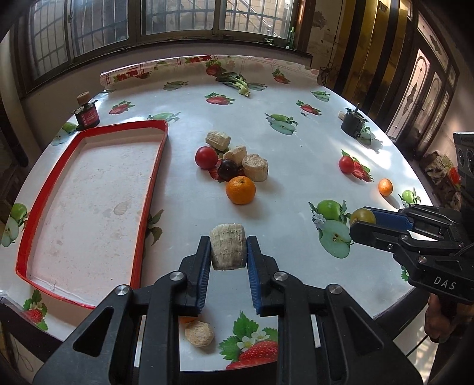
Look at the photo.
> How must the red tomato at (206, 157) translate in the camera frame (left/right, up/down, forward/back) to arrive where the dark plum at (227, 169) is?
Right 2.9 centimetres; down 1.7 centimetres; back 0.9 centimetres.
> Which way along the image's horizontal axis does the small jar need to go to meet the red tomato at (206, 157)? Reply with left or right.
Right.
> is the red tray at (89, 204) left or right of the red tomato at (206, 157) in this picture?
Left.
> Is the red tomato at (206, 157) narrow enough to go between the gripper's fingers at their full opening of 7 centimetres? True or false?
True.
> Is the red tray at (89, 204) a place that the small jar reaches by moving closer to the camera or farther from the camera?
Closer.
